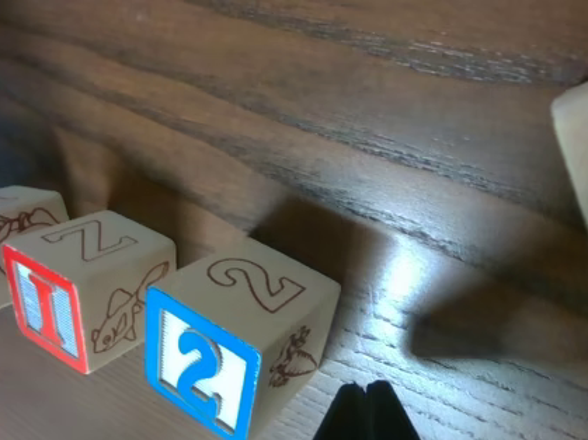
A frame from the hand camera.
is the cube @ [243, 307] narrow enough for a gripper opening of 0.074 m?
Yes
To reach the block @ [84, 266], does the cube @ [243, 307] need to go left or right, judging by the image?
Left
Is the block @ [84, 266] too wide for fingers limited to a 0.025 m opening?
Yes
